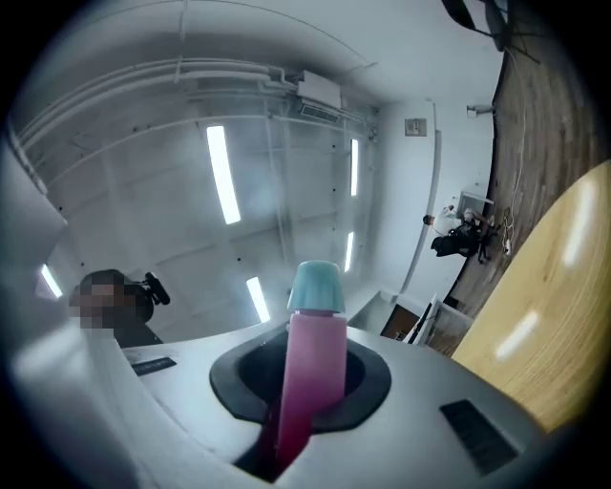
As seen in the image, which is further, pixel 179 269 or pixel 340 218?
pixel 340 218

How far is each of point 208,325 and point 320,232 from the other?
14.945 feet

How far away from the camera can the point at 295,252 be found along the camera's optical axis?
4389 mm

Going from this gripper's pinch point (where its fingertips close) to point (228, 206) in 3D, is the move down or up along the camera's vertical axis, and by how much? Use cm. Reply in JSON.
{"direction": "up", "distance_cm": 66.4}

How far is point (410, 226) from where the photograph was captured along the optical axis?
442.5 cm

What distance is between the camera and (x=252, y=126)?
2512mm

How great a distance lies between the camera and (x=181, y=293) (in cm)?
293.2

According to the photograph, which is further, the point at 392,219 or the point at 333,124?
the point at 392,219

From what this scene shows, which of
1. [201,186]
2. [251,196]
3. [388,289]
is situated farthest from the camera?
[388,289]

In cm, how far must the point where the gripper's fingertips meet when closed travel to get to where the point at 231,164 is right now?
345.2

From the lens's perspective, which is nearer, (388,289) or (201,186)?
(201,186)

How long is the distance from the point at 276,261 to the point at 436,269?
5.584 m

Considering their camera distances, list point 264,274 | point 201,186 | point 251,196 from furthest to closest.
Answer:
point 264,274 → point 251,196 → point 201,186

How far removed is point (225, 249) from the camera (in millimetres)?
3274

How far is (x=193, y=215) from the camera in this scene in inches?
101.91

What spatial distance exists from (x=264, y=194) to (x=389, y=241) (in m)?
4.830

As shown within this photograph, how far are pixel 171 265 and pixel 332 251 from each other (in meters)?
4.972

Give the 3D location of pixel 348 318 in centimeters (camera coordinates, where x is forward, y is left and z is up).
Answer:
(521.0, -173.6, -282.5)

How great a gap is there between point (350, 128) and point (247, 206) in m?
3.858

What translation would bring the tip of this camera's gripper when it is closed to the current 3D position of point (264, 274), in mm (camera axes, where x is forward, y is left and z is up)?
(4051, 1163, -781)

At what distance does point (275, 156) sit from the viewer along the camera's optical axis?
3.009 meters

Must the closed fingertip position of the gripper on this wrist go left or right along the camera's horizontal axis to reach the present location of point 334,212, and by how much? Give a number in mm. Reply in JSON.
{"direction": "right", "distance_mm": 1019}

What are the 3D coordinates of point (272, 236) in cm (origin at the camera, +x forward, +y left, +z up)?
(386.2, 86.6, 27.0)

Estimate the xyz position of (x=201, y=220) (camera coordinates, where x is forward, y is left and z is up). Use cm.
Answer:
(273.1, 221.7, 56.8)

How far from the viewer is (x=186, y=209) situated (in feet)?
8.096

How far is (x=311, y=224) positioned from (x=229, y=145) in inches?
117.26

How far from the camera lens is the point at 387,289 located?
5.919 m
